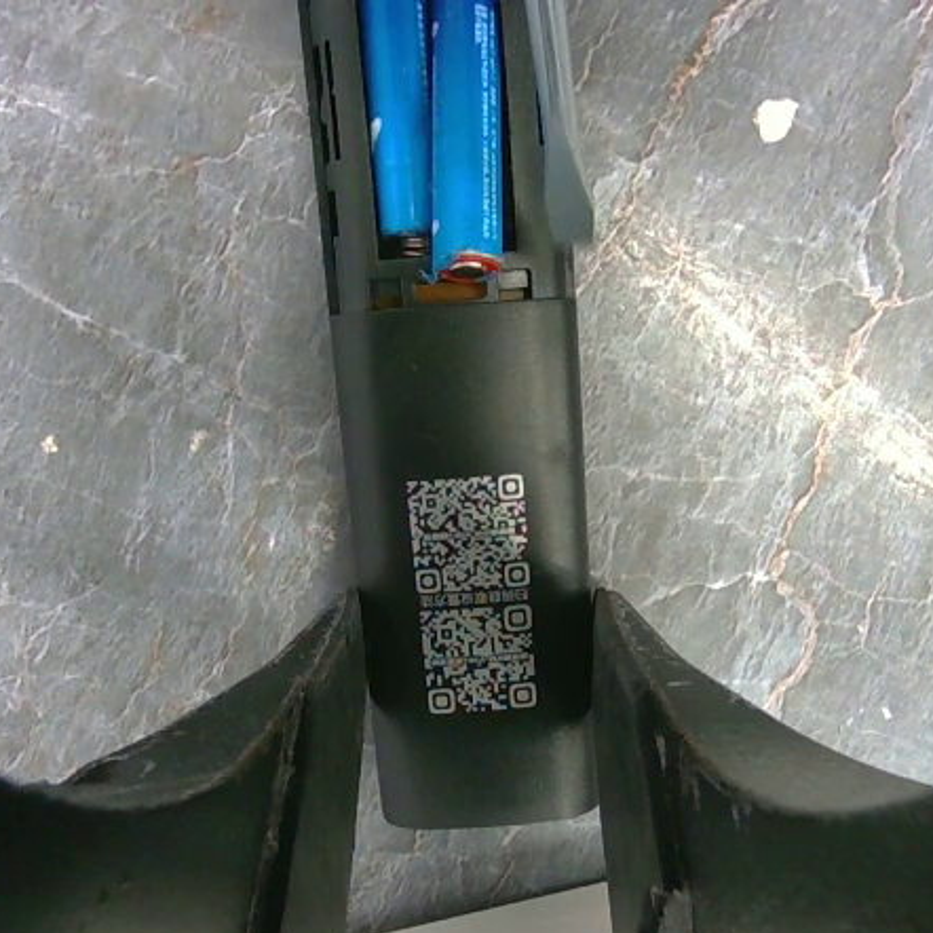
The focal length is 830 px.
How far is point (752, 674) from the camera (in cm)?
15.6
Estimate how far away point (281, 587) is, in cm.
15.1
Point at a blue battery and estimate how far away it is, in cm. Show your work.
Pixel: (469, 174)
Edge pixels: (433, 140), (501, 140)
Span in the image = 501 - 433 = 68 px
True span ≈ 1.0 cm
Depth = focal length * true span / span in the image = 830 * 1.0 / 68 = 12.2 cm
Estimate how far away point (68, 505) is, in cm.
14.7
